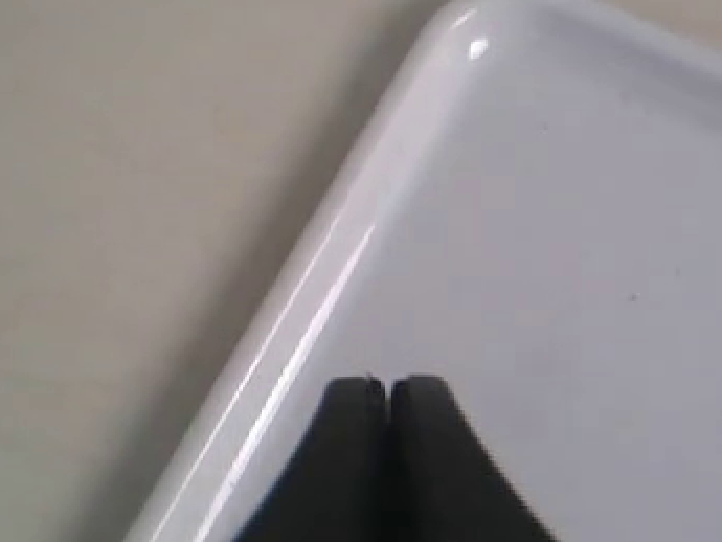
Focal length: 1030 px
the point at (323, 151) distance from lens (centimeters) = 31
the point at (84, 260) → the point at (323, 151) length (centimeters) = 8
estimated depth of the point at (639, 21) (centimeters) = 30
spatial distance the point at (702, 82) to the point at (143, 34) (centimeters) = 17
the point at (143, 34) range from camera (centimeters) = 32
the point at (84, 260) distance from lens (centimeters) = 30
